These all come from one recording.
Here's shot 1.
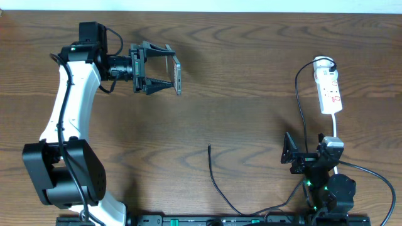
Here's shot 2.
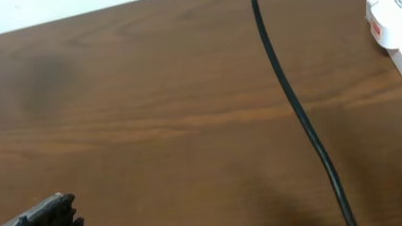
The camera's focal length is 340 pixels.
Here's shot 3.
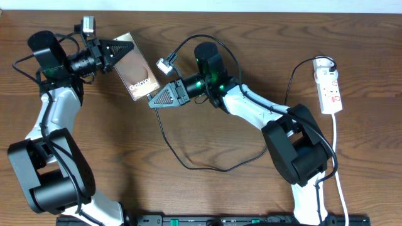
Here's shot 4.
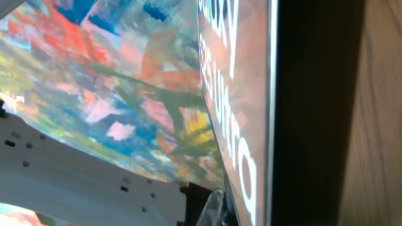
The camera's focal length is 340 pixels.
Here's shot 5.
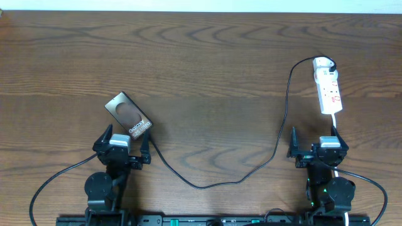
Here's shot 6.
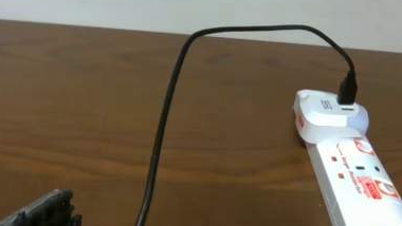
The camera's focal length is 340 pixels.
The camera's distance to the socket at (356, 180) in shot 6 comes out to 30.0 centimetres.
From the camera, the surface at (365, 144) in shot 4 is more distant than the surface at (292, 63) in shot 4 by 30.0 centimetres.
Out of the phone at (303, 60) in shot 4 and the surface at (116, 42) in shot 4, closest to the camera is the phone at (303, 60) in shot 4.
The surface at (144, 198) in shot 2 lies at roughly 30.3 centimetres from the camera.
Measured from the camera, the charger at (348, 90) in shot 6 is 33.2 centimetres away.
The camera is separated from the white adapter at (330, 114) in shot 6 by 32.6 centimetres.
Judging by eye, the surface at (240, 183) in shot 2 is 28.3 centimetres from the camera.
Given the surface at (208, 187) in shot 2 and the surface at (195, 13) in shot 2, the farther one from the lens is the surface at (195, 13) in shot 2.
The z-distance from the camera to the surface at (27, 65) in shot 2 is 56.3 centimetres.
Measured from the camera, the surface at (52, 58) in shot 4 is 109.5 centimetres away.
